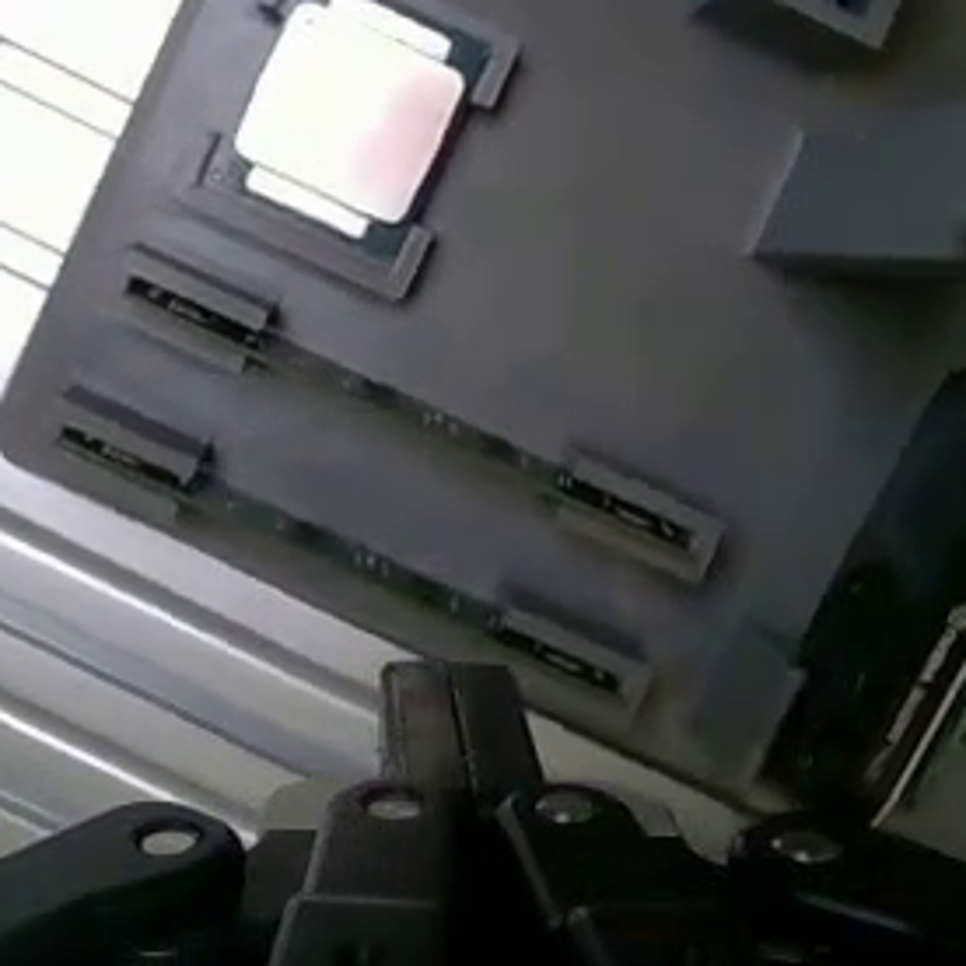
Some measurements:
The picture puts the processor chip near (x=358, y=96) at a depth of 305 millimetres.
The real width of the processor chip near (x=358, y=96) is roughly 42 millimetres.
